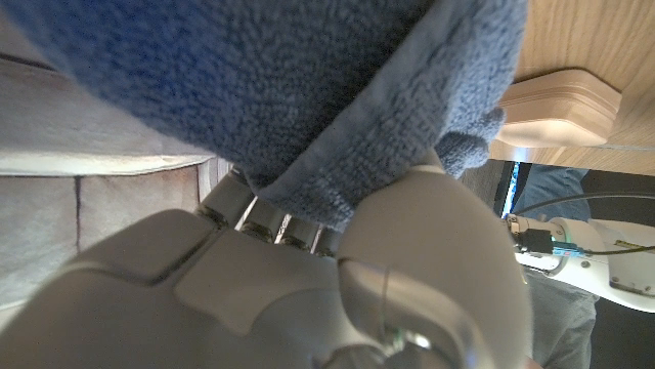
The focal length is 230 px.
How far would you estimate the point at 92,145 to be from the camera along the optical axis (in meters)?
0.319

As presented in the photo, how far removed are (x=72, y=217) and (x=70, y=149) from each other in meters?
0.087

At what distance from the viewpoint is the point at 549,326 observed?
1.032 meters

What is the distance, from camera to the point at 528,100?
9.72 inches

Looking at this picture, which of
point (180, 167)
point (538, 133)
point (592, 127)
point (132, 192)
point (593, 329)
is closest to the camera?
point (592, 127)

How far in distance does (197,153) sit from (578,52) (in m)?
0.531

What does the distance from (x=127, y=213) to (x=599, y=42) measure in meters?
0.594

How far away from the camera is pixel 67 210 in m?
0.309

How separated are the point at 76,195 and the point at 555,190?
1.443 meters

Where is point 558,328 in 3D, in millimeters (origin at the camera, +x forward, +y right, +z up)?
(1006, 1011, -555)

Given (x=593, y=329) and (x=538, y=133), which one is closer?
(x=538, y=133)

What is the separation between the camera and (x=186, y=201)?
0.439 meters

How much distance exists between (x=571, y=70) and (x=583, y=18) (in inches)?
2.69

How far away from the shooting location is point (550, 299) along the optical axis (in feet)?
3.385

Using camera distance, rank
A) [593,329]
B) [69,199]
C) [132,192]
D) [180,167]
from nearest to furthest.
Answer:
[69,199]
[132,192]
[180,167]
[593,329]

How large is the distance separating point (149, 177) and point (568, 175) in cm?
136.3

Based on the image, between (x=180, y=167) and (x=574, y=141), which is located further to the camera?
(x=180, y=167)

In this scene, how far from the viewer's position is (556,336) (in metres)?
1.010

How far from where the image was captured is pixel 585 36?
185 mm

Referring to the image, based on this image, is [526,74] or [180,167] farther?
[180,167]

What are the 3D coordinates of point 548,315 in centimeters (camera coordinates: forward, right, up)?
(103.6, 99.5, -51.6)

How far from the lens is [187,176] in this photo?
1.419ft

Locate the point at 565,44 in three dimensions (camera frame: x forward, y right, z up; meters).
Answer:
(0.198, 0.205, 0.119)
